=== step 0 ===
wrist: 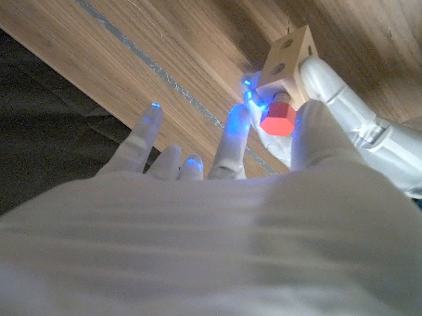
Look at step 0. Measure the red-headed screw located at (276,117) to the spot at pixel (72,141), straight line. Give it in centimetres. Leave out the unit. 51
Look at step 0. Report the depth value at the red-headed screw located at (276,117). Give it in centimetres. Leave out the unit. 15
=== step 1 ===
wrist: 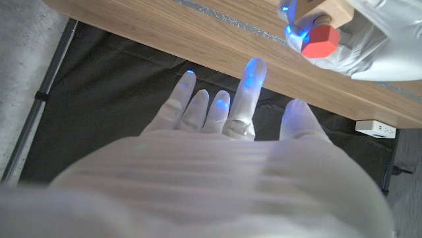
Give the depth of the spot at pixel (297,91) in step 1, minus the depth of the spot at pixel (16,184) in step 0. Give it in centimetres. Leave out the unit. 17
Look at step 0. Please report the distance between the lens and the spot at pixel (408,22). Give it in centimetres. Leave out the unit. 22
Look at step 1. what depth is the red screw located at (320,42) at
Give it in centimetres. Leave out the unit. 11
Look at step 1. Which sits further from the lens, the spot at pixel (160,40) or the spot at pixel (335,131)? spot at pixel (335,131)
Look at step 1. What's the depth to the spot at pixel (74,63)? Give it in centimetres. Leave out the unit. 51
